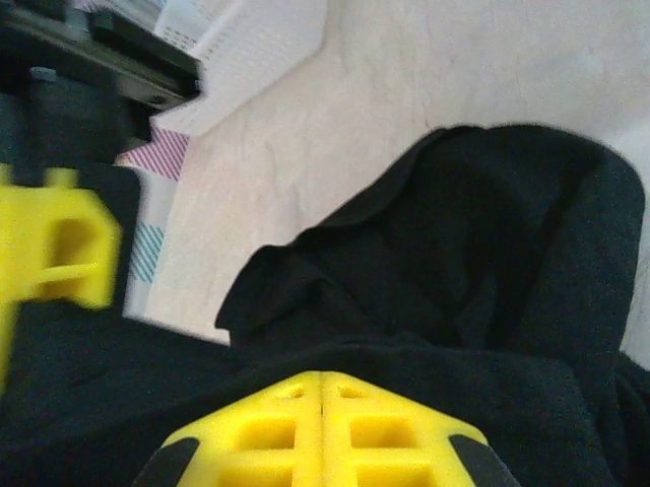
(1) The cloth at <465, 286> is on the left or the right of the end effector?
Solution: Should be right.
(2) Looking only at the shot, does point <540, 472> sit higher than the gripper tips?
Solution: No.
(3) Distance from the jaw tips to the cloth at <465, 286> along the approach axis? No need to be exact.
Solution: About 0.10 metres, forward only.
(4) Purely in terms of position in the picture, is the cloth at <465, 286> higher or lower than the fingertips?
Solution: In the picture, the cloth at <465, 286> appears higher than the fingertips.
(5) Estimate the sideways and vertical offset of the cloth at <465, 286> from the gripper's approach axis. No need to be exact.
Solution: Move 0.07 metres right and 0.03 metres down.
